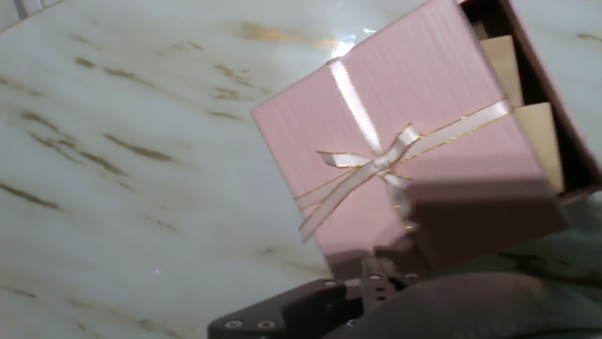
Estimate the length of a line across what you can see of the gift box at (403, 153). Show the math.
True size ≈ 14.8 cm
Opposite edges: (359, 43), (448, 263)
Apparent size = sqrt((448 - 359)^2 + (263 - 43)^2) = 237 px
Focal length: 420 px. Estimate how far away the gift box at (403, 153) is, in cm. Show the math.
Depth = focal length * true size / apparent size = 420 * 14.8 / 237 = 26.2 cm
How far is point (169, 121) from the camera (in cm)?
37.8
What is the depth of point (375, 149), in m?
0.269
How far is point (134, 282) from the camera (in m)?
0.397
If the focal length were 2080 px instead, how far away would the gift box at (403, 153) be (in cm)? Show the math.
Depth = focal length * true size / apparent size = 2080 * 14.8 / 237 = 129.9 cm
